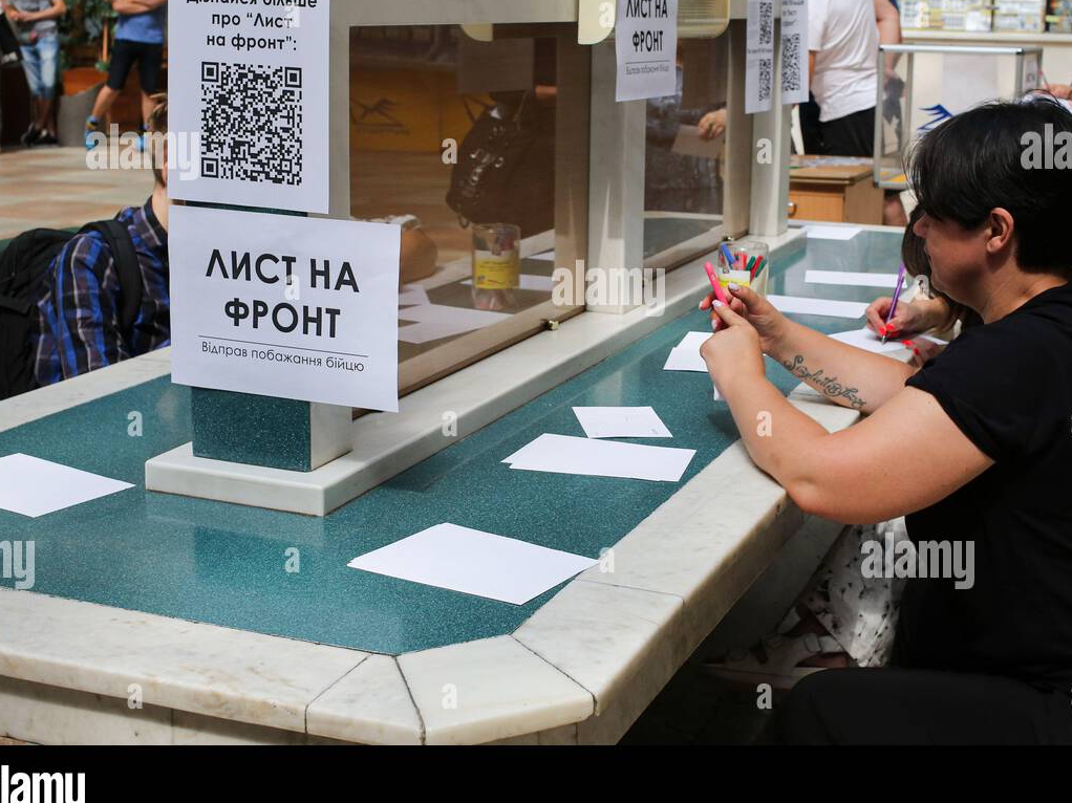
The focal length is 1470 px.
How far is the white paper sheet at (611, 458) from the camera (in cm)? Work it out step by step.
Edges: (517, 450), (689, 465)
Physical size ≈ 29.0 cm
Size in pixels = sqrt((689 - 517)^2 + (465 - 450)^2) = 173 px
Depth = focal length * physical size / size in pixels = 1470 * 29.0 / 173 = 246.4 cm
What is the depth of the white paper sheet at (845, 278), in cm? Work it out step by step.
Edges: (804, 276), (895, 281)
Physical size ≈ 25.0 cm
Size in pixels = sqrt((895 - 804)^2 + (281 - 276)^2) = 91 px
Depth = focal length * physical size / size in pixels = 1470 * 25.0 / 91 = 403.8 cm
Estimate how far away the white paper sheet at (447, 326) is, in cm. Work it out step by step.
Edges: (398, 328), (509, 315)
Physical size ≈ 21.2 cm
Size in pixels = sqrt((509 - 398)^2 + (328 - 315)^2) = 112 px
Depth = focal length * physical size / size in pixels = 1470 * 21.2 / 112 = 278.2 cm
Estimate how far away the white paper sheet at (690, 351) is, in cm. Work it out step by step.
Edges: (663, 366), (706, 367)
Physical size ≈ 9.1 cm
Size in pixels = sqrt((706 - 663)^2 + (367 - 366)^2) = 43 px
Depth = focal length * physical size / size in pixels = 1470 * 9.1 / 43 = 311.1 cm
